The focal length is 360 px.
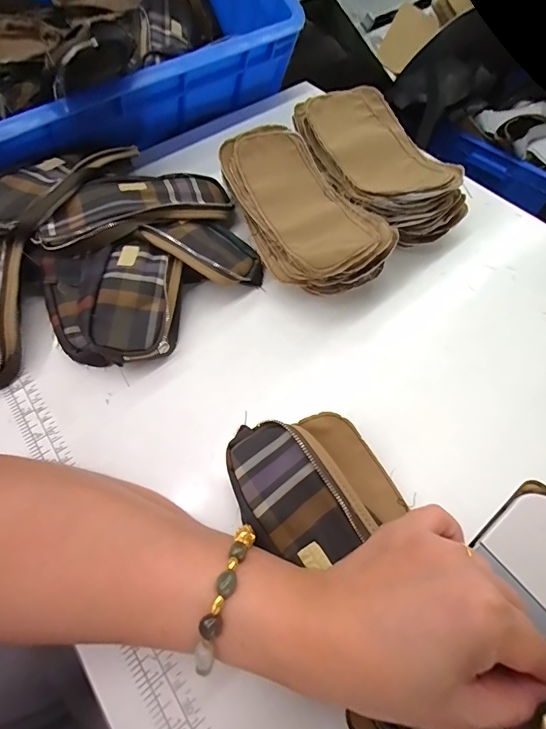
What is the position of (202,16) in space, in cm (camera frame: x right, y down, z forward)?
(-10.4, -51.0, 53.4)

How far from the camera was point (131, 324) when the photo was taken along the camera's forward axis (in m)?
0.294

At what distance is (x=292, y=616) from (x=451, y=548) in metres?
0.085

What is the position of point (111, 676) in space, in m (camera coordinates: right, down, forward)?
(-0.091, 0.176, 0.205)

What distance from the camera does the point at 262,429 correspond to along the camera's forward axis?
25.6 centimetres

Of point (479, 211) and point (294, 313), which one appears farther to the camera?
point (479, 211)

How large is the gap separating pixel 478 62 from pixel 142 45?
1108mm

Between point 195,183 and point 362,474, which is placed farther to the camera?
point 195,183

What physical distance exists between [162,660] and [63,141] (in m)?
0.473

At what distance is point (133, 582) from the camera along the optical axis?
17.4cm

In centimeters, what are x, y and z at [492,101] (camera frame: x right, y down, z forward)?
(56.7, -68.0, 94.2)

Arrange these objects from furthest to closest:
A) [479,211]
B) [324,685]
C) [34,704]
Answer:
[479,211] → [34,704] → [324,685]

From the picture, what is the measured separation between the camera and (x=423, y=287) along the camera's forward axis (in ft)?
1.122

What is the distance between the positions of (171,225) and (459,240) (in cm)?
28.5

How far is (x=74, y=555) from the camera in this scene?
17.6 cm

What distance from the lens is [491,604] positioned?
0.513 feet

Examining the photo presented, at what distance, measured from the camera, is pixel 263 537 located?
23.1cm

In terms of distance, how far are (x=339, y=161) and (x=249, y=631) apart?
1.280ft

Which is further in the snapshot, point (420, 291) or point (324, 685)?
point (420, 291)

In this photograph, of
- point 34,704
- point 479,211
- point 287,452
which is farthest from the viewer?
point 479,211

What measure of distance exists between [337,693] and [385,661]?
0.027 meters

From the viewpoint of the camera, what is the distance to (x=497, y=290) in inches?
13.28

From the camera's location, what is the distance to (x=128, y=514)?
0.641 ft
